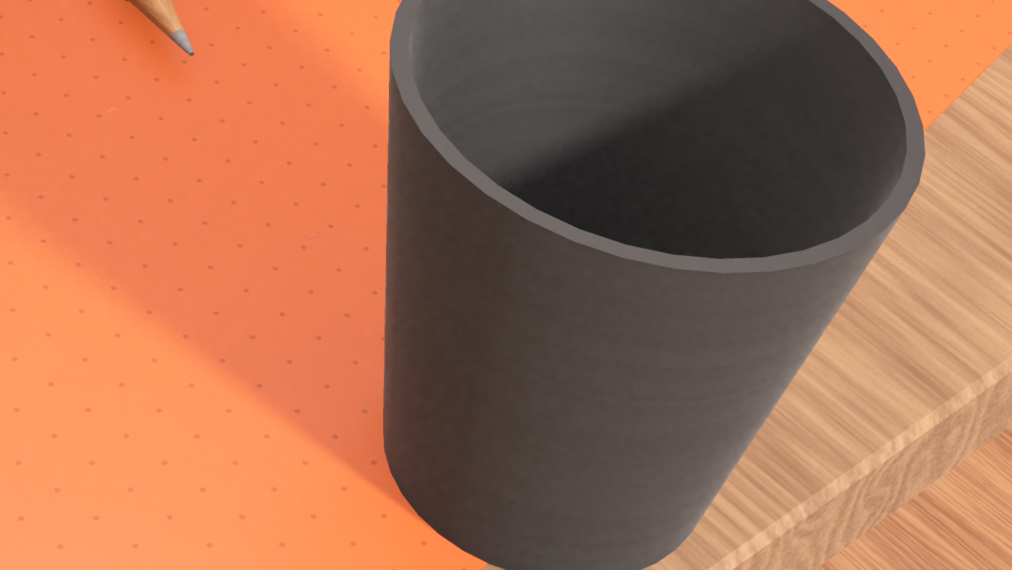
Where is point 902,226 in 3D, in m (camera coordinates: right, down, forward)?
(0.084, -0.013, 0.497)

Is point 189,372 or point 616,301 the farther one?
point 189,372

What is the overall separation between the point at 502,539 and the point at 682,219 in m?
0.07

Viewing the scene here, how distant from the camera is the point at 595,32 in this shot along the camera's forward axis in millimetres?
408

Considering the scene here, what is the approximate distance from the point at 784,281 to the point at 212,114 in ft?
0.56

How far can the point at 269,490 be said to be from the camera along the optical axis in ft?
1.34

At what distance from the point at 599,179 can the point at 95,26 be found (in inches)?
5.02

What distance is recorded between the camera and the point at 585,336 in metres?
0.35

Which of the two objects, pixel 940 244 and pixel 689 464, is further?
pixel 940 244

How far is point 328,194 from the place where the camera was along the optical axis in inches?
18.38

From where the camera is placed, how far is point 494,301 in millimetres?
356

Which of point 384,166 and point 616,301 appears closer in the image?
point 616,301

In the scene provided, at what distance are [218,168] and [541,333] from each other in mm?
131

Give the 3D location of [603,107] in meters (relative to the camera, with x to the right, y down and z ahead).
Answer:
(0.017, -0.032, 0.417)

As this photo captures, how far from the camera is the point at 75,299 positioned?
1.416 ft

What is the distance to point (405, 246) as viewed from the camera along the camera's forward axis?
1.218ft

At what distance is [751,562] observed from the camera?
0.42 m

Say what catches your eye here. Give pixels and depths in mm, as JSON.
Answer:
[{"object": "cup", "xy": [590, 338], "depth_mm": 352}]
